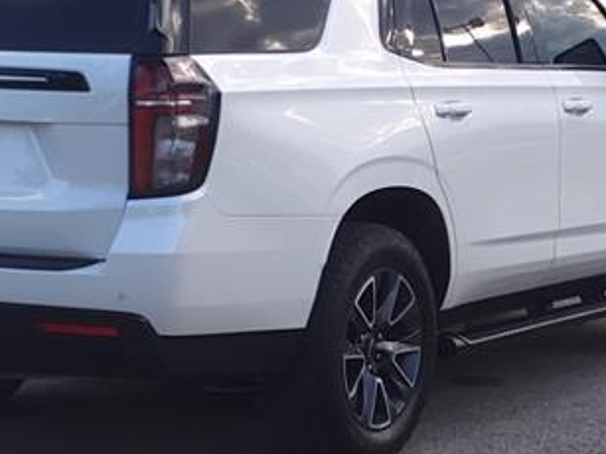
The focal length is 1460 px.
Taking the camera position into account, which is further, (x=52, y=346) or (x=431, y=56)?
(x=431, y=56)

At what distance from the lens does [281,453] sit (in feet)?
18.3

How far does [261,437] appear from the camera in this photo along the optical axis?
586 cm

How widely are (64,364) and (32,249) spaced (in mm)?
376

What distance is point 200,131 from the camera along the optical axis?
4.57m

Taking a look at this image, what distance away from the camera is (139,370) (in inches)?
183

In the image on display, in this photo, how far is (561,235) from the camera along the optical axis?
6.26m

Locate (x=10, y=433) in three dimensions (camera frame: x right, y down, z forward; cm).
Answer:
(-118, 83, 597)

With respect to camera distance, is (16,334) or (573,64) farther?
(573,64)

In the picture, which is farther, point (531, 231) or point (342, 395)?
point (531, 231)

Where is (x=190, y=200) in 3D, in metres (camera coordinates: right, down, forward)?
(-0.35, -0.08, 4.55)

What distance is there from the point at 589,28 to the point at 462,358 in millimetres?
1800

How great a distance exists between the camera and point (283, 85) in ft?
15.9

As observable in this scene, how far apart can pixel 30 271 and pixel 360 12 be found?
1.60m

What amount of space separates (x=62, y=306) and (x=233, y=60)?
3.18ft

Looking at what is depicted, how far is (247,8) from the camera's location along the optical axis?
4.94 m

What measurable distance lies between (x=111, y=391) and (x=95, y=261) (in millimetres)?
2181

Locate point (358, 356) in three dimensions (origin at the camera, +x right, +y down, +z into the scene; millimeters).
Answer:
(198, 461, 5213)

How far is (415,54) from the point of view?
18.2 ft

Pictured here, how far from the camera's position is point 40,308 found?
459cm

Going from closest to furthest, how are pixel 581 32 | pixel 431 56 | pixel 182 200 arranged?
pixel 182 200
pixel 431 56
pixel 581 32

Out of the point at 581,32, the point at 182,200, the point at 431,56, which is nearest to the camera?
the point at 182,200

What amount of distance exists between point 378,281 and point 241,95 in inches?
37.7
